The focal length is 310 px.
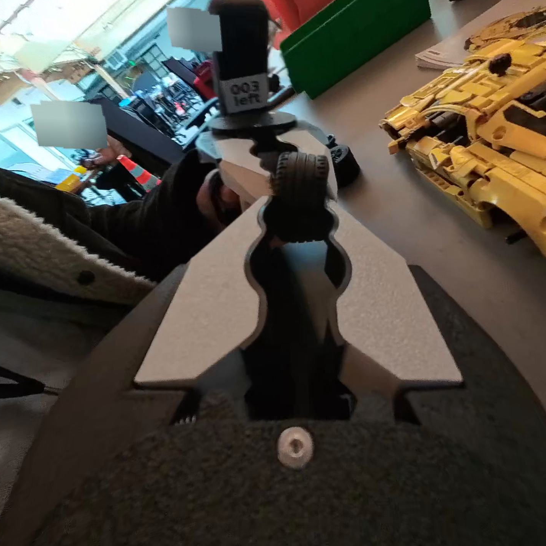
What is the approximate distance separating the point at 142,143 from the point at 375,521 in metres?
1.300

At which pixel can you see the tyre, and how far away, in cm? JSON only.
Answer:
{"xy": [301, 176], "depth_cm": 12.9}

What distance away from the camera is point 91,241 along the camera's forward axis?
0.355 m

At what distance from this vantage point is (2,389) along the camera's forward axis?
259 mm

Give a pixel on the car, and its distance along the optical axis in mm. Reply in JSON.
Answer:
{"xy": [530, 154], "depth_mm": 150}

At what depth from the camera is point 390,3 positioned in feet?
1.535

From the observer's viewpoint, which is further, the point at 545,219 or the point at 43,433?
the point at 545,219

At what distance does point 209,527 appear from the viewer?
0.047 meters

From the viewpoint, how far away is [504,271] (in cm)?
17.5

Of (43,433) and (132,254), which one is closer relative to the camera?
(43,433)

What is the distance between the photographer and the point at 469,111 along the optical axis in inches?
6.87

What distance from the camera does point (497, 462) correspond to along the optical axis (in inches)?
2.06

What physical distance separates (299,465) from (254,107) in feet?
0.901

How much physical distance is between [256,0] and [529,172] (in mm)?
211

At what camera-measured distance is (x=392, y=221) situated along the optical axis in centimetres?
25.7

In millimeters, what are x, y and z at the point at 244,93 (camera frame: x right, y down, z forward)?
(-23, -154, 247)

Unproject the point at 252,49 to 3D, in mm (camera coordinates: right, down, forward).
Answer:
(-16, -174, 219)

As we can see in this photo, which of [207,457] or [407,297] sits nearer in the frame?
[207,457]
